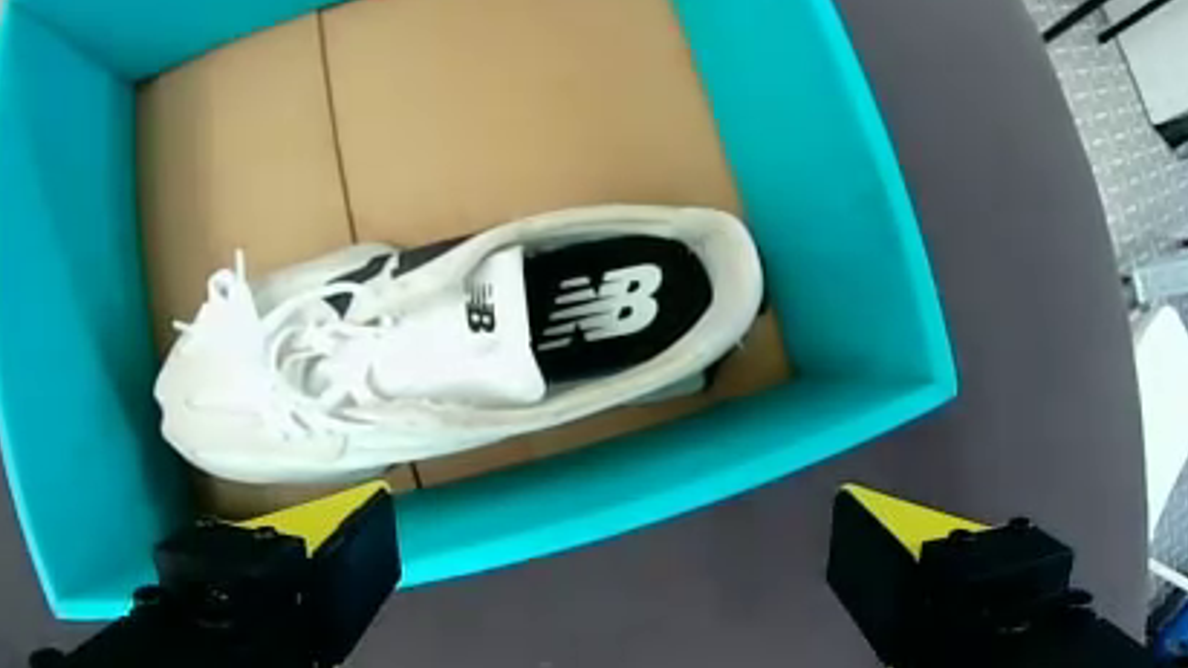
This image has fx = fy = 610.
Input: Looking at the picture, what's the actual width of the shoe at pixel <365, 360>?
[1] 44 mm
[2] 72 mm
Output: 2
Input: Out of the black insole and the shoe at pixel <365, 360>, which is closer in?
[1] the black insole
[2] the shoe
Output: 2
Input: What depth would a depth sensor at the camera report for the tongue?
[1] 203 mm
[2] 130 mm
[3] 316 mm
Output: 1
